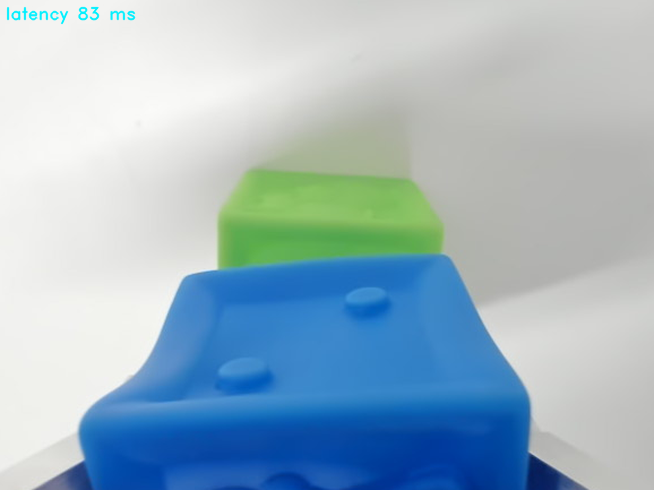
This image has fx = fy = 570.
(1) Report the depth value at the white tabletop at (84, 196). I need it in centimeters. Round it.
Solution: 19 cm
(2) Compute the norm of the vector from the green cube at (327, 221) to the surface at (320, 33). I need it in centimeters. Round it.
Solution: 7 cm
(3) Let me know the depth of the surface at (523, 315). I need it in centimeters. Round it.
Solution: 20 cm
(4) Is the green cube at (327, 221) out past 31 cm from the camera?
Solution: no
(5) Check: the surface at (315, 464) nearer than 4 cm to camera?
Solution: no
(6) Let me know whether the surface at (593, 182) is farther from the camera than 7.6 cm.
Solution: yes
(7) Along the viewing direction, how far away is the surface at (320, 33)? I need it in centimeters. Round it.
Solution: 17 cm
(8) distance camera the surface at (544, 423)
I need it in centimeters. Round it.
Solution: 21 cm
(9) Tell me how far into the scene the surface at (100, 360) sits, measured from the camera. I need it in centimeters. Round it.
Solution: 20 cm
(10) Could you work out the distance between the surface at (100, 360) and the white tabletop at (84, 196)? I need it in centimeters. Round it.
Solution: 6 cm
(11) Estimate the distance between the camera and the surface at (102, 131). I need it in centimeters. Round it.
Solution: 18 cm
